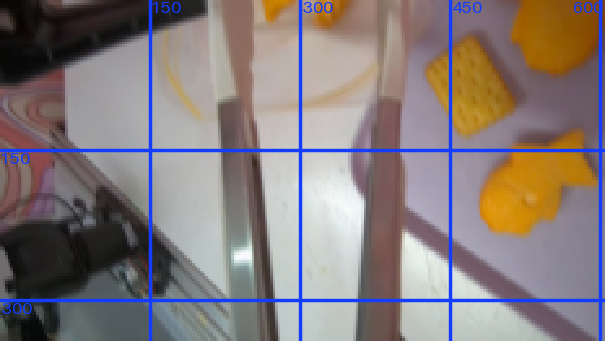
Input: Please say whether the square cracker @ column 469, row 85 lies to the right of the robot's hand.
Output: Yep
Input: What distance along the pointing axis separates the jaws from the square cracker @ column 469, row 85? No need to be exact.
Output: Approx. 0.12 meters
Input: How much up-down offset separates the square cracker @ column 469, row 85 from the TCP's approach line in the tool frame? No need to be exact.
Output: Up 0.05 meters
